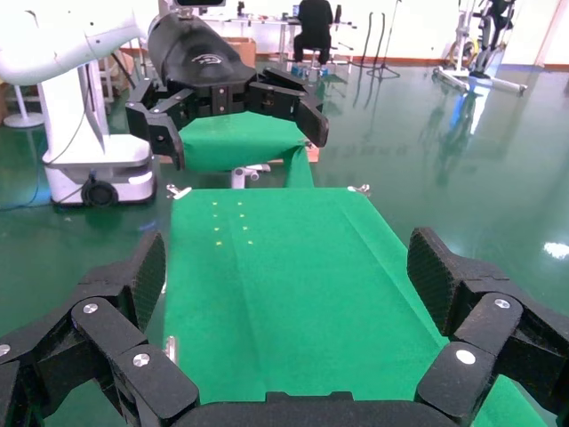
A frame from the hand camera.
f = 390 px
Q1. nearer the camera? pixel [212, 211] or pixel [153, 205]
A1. pixel [212, 211]

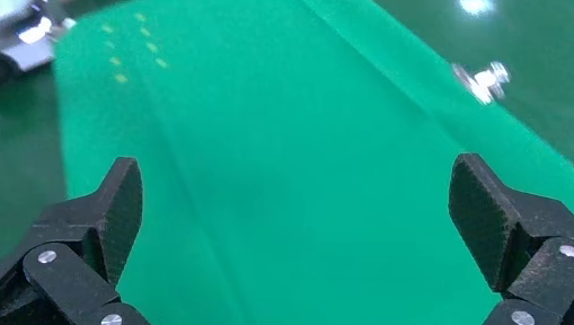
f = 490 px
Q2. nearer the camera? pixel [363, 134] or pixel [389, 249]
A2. pixel [389, 249]

